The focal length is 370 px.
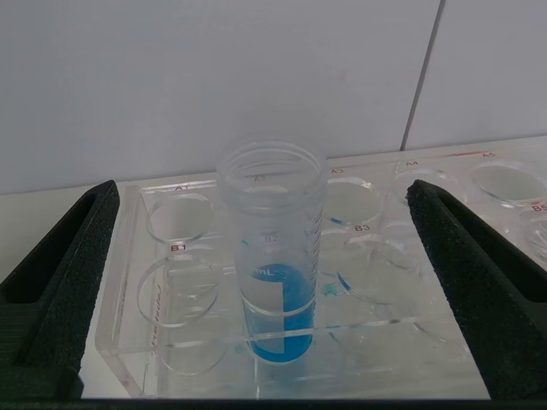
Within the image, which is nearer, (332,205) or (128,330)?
(128,330)

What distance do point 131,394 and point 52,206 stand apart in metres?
0.169

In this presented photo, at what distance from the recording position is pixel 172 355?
202 millimetres

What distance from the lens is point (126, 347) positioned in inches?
8.12

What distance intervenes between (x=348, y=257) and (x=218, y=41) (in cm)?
16.1

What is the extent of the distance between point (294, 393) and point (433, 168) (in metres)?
0.213

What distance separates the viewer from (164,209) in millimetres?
266

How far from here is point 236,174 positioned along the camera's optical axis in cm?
28.6

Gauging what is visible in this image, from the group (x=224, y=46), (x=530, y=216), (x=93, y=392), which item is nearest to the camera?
(x=93, y=392)

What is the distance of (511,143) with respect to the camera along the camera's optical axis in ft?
1.147

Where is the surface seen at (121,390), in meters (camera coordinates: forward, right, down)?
(0.192, -0.083, 0.101)

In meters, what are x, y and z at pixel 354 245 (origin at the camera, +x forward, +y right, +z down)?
(0.242, 0.051, 0.026)

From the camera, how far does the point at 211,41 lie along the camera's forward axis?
231 mm

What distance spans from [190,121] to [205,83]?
3.1cm

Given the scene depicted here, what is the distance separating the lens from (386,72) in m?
0.270

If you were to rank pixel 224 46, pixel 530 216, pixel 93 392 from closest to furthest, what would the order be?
pixel 93 392
pixel 224 46
pixel 530 216

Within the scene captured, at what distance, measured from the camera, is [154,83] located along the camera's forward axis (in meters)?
0.243

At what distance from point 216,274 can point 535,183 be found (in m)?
0.264

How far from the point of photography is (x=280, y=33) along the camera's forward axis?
0.236 m

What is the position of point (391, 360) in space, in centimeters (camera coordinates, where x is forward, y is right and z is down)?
(20.5, 6.3, 8.3)

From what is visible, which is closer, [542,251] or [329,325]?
[329,325]

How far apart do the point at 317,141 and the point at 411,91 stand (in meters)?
0.077

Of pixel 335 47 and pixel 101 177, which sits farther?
pixel 101 177
